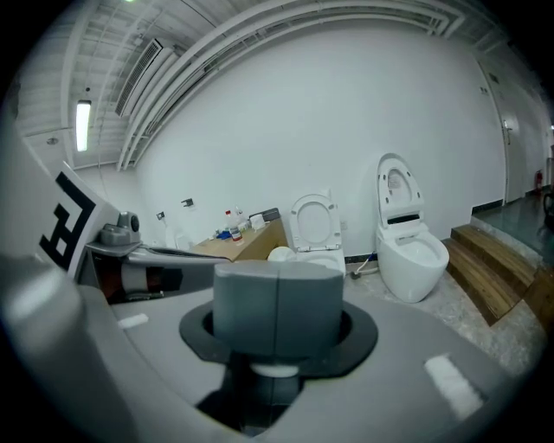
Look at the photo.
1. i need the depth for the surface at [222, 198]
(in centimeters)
Looks like 148.7 centimeters.
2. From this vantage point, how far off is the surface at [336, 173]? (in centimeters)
The camera is 102.9 centimeters from the surface at [336, 173].
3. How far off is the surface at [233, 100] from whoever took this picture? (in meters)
Approximately 1.092 meters.
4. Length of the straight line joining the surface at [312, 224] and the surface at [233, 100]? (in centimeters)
153.6 centimeters or so.
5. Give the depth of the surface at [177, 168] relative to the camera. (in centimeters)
It's 162.6 centimeters away.
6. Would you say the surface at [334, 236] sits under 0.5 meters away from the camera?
no
